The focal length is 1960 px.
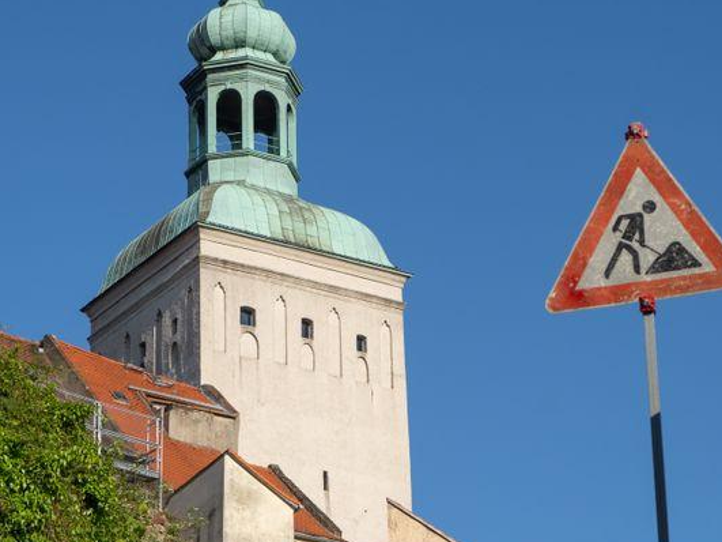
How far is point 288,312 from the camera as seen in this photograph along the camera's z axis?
206 feet

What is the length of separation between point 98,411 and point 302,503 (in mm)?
16512

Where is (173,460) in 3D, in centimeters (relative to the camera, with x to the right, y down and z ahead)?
(-454, 458, 4748)

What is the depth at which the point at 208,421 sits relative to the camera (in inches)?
2177

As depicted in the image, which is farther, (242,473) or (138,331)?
(138,331)

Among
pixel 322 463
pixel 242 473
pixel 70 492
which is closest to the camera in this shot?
pixel 70 492

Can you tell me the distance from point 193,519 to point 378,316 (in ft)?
103

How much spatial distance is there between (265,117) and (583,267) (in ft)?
193

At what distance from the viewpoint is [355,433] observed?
61.8 m

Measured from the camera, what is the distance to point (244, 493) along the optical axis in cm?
4015

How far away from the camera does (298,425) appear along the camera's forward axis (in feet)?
198

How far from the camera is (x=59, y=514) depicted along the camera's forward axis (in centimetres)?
2251

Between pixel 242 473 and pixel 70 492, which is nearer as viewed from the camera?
pixel 70 492

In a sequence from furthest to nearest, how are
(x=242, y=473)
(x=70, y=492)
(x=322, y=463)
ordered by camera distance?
(x=322, y=463)
(x=242, y=473)
(x=70, y=492)

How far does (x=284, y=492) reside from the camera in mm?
52697

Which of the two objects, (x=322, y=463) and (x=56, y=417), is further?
(x=322, y=463)

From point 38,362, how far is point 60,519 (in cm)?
446

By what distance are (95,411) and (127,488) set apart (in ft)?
24.7

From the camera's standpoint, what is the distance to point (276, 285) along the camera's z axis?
62.6 metres

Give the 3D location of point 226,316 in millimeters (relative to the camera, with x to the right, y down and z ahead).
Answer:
(-4204, 1420, 61198)

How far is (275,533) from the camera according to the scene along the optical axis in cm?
4108

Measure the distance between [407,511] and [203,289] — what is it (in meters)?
9.32

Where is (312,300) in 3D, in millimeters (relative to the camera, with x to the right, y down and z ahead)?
(-1589, 947, 63574)
